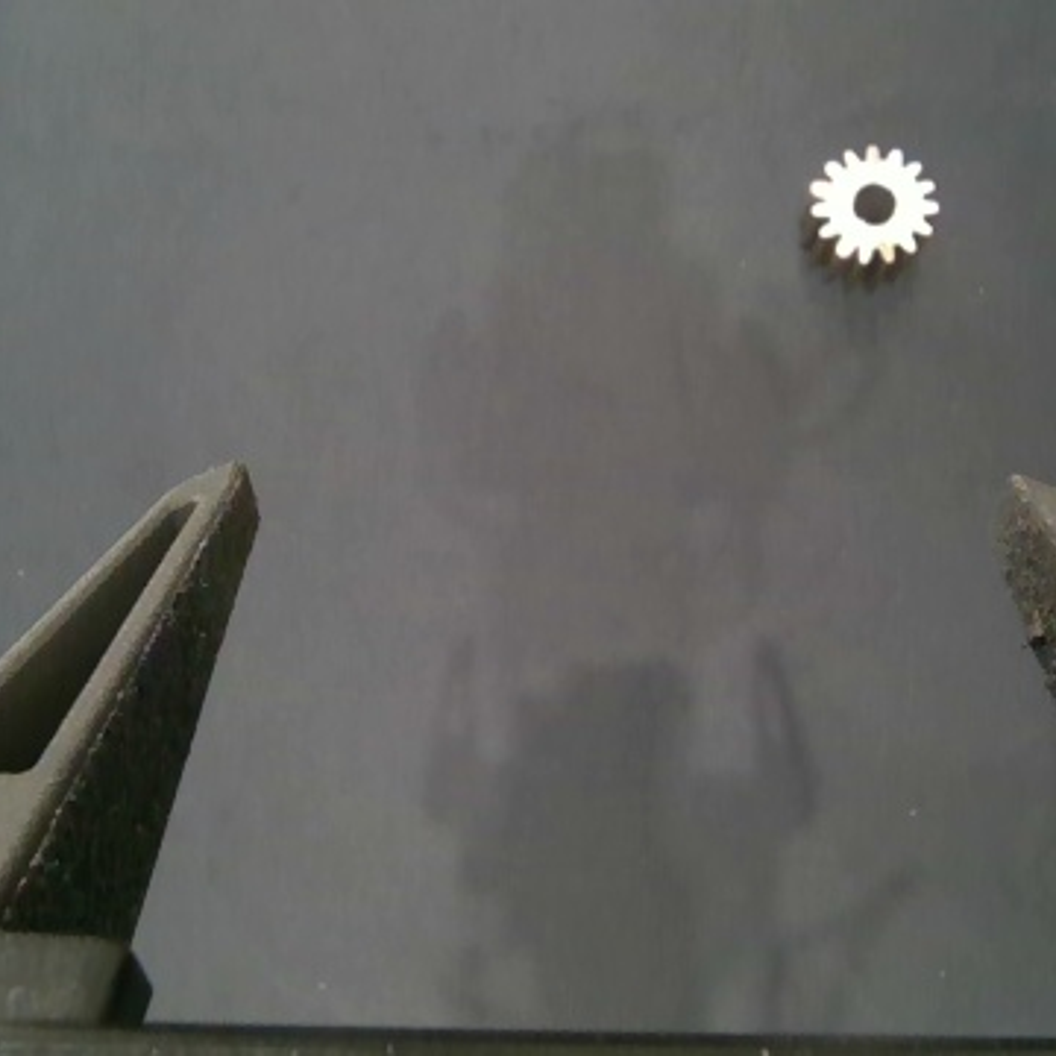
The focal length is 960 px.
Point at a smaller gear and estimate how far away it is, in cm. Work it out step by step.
Location: (875, 206)
Opposite edges: (811, 222), (931, 192)
Apparent span = √((931 − 811)² + (222 − 192)²) = 124 px
True span ≈ 4.2 cm
Distance = focal length × true span / apparent span = 960 × 4.2 / 124 = 32.5 cm
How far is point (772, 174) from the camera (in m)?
0.355
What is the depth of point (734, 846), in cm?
33.2
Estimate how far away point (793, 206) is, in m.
0.353
